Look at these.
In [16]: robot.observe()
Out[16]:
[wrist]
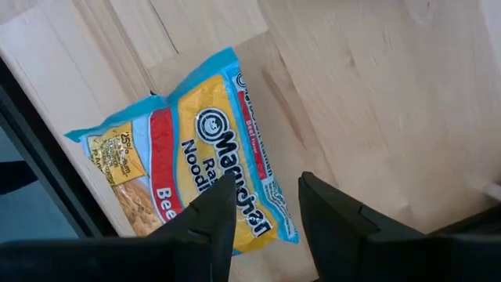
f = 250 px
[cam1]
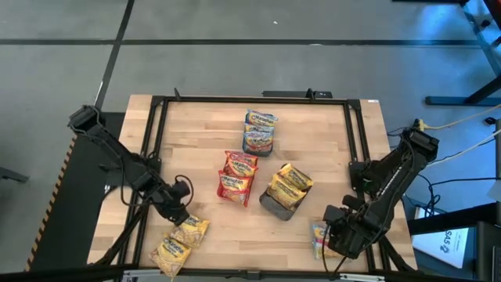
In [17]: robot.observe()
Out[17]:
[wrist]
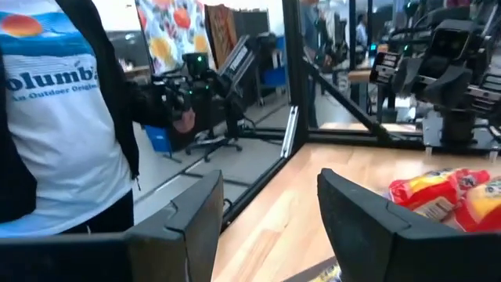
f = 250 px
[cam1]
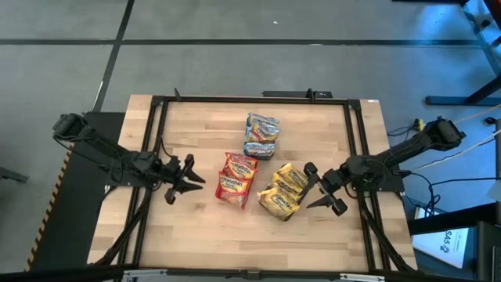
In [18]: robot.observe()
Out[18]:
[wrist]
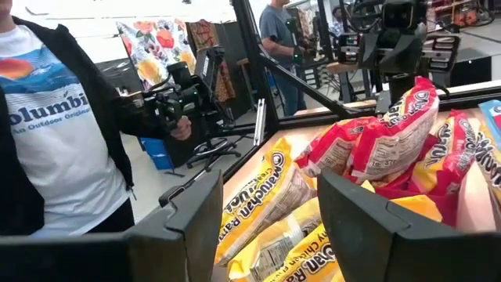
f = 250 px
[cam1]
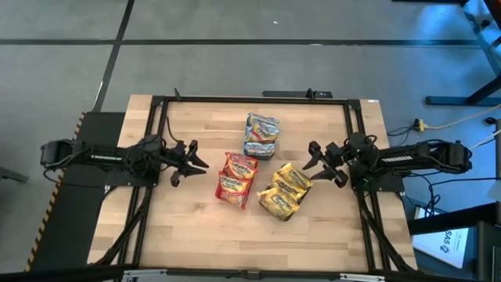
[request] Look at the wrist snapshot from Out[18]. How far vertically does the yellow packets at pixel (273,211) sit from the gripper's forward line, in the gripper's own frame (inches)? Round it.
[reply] Down 3 inches
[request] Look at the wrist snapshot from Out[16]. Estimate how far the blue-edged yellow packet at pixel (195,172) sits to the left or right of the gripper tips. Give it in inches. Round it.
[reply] Left 2 inches
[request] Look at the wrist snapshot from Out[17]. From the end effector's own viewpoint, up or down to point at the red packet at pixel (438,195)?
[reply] Down
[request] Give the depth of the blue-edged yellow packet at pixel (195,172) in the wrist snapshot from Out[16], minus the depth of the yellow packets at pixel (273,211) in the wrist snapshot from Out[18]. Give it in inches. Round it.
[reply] -2 inches
